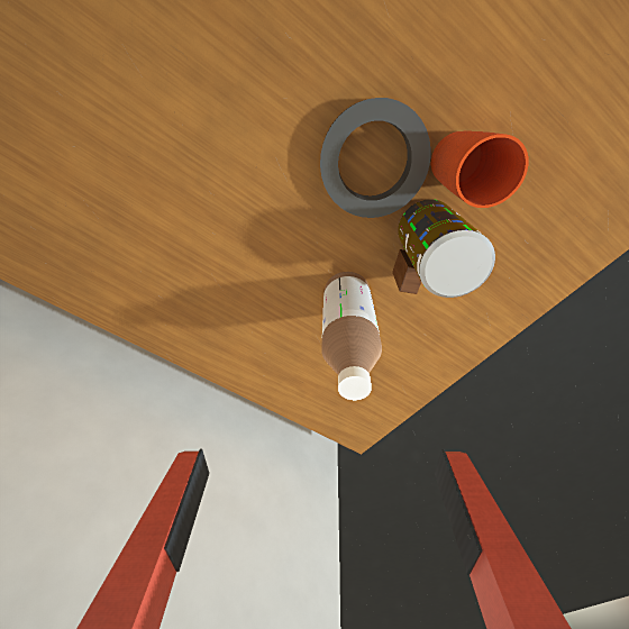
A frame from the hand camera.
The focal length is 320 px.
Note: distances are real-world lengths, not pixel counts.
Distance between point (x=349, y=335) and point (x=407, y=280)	10.9 centimeters
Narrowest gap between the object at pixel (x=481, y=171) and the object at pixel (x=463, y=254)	1.5 centimeters
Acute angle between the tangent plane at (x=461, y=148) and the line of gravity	0 deg
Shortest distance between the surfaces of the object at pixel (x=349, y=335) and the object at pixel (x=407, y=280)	3.5 centimeters
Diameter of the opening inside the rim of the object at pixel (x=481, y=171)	5.3 centimeters
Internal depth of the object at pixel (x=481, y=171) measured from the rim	8.8 centimeters
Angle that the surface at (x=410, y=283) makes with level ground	1 deg
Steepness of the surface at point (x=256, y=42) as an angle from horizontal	0 deg
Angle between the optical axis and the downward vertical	32 deg
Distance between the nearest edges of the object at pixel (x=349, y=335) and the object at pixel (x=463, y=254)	6.5 centimeters
